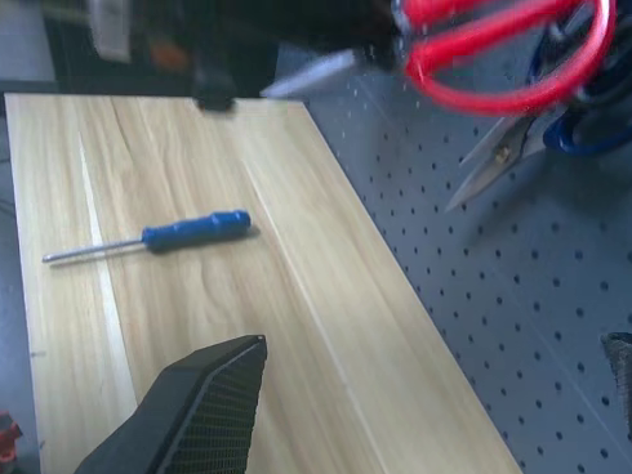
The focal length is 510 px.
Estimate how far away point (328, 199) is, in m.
0.496
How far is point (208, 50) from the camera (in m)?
0.180
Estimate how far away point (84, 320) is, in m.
0.340
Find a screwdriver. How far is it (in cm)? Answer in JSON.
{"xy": [219, 226], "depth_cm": 41.9}
